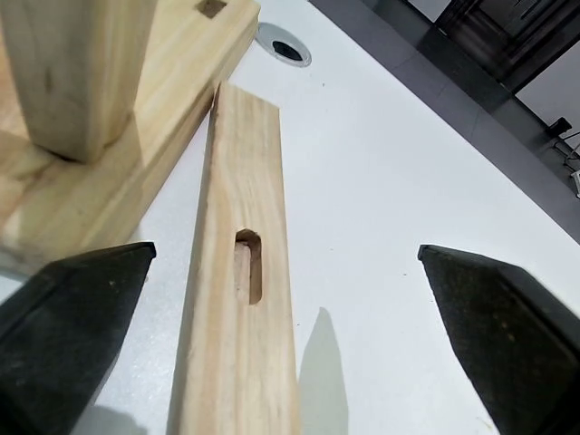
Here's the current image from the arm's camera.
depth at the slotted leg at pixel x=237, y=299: 3.8 inches
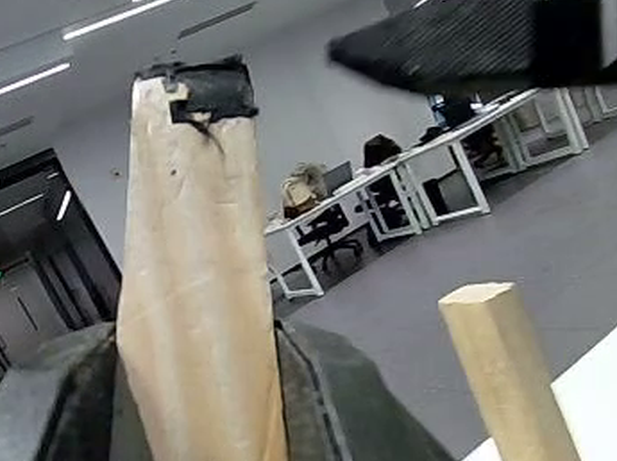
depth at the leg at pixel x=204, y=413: 3.1 inches
